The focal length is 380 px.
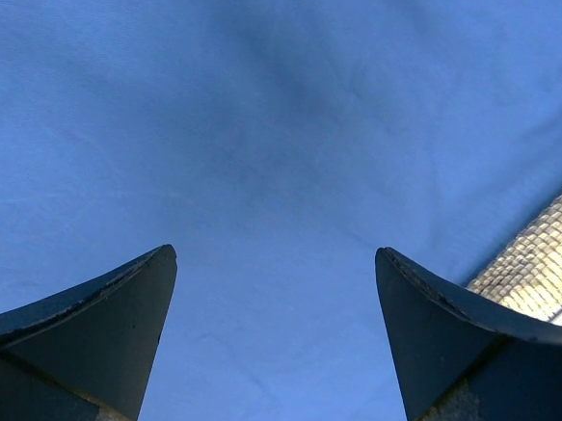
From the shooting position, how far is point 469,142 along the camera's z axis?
0.221 metres

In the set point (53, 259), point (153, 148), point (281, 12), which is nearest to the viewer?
point (281, 12)

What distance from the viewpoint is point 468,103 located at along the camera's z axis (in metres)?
0.208

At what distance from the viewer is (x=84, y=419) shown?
3.34 inches

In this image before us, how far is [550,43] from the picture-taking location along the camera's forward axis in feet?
0.644

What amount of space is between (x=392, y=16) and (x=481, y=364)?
16.7cm

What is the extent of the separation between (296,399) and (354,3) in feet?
0.995

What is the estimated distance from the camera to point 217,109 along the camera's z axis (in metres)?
0.194

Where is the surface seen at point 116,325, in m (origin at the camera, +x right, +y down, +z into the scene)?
(-0.043, 0.030, 0.099)

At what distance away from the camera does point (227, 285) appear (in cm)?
25.3

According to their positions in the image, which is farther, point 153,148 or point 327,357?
point 327,357

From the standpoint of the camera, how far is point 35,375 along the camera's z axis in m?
0.069

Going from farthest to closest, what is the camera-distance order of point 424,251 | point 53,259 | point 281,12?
point 424,251 → point 53,259 → point 281,12

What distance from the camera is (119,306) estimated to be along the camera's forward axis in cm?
10.1

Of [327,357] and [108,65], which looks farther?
[327,357]

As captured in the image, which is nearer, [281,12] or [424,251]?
[281,12]

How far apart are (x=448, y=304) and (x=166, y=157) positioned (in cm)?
16.2

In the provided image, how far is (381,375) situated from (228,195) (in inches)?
8.63

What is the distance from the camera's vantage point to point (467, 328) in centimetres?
7.4

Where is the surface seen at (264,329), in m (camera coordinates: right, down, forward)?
(-0.012, 0.088, 0.279)

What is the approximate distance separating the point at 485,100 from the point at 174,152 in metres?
0.174

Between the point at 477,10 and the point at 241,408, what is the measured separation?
33.2cm

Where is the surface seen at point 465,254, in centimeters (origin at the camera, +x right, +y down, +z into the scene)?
(13.1, 3.2, 26.6)
